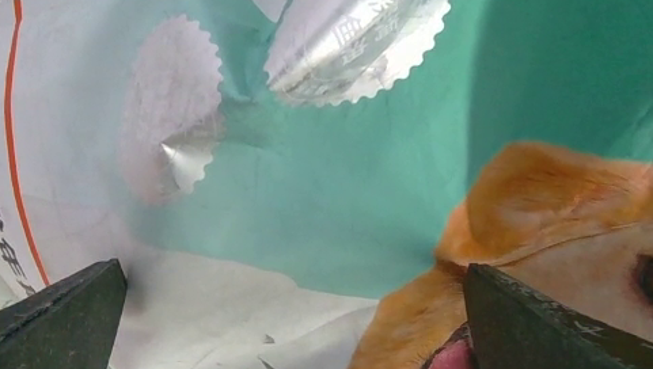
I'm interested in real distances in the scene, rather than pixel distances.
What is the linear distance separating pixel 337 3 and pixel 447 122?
38 mm

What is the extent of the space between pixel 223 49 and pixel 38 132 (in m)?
0.072

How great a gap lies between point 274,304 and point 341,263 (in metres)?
0.020

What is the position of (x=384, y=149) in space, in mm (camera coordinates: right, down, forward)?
(13, -8, 129)

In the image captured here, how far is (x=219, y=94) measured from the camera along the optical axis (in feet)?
0.360

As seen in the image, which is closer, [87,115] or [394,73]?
[394,73]

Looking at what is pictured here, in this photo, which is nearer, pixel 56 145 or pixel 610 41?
pixel 610 41

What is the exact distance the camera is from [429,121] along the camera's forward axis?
0.128m

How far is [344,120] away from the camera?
0.411 feet

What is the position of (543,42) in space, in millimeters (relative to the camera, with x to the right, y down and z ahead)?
(42, -27, 115)

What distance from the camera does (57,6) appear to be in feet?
0.510

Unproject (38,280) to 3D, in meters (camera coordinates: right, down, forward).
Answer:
(-0.089, 0.029, 0.174)

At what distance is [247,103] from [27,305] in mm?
57

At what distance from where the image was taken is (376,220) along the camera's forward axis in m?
0.138

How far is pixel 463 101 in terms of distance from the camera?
126mm

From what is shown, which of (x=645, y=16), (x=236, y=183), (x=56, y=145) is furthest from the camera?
(x=56, y=145)

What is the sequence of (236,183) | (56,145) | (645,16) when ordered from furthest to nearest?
(56,145), (236,183), (645,16)

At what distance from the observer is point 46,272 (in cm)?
16.6

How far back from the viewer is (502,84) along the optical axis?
12.2cm

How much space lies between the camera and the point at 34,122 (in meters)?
0.156

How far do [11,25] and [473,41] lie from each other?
135mm

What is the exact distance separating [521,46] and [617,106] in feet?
0.070

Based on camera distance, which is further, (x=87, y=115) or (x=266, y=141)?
(x=87, y=115)
